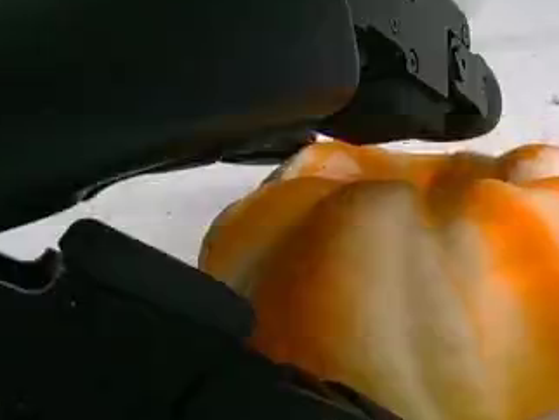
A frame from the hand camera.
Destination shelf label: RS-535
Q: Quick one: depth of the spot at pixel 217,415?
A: 9.0 cm
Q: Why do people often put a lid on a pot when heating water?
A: A lid keeps heat in, so the water boils faster.
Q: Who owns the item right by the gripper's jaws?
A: I can't tell who owns it from a photo.
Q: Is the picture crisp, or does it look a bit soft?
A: It looks somewhat soft, without much fine detail.
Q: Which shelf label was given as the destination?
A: RS-535
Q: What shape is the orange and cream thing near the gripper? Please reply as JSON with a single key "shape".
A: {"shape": "rounded with bulging lobes"}
